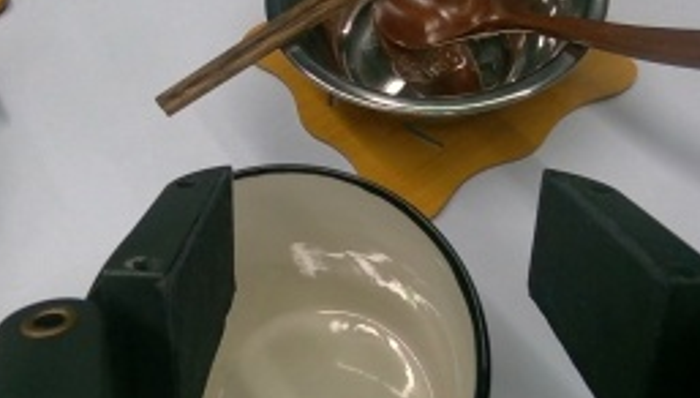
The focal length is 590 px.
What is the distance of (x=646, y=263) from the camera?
72 millimetres

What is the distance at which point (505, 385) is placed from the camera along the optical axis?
0.688 feet

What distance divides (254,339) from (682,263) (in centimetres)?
14.5

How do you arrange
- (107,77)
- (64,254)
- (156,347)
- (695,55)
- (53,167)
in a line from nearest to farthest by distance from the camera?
(156,347)
(695,55)
(64,254)
(53,167)
(107,77)

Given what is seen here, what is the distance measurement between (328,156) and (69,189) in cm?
11.9

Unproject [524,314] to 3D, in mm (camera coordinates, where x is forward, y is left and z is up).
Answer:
(222, -63, -42)

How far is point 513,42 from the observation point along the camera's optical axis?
258 mm

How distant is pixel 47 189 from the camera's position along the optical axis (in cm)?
26.5

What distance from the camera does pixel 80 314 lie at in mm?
66

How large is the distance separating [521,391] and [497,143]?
0.332ft

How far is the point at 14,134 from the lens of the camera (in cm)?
28.2

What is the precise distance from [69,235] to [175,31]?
0.403 ft

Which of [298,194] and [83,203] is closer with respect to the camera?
[298,194]

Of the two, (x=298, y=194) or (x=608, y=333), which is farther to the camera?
(x=298, y=194)

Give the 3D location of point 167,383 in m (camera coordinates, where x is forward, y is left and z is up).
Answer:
(0.070, 0.022, -0.022)

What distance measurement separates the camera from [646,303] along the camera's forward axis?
0.072 m

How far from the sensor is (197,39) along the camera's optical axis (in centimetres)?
30.5

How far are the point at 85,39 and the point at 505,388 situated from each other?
268 millimetres

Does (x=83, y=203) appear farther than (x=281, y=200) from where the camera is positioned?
Yes

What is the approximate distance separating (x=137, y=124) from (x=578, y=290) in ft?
0.788

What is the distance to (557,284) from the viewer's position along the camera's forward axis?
0.307 ft

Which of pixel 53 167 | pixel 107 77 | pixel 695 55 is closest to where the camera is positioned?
pixel 695 55

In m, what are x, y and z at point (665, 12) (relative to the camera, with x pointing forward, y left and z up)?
(0.291, -0.155, 0.092)
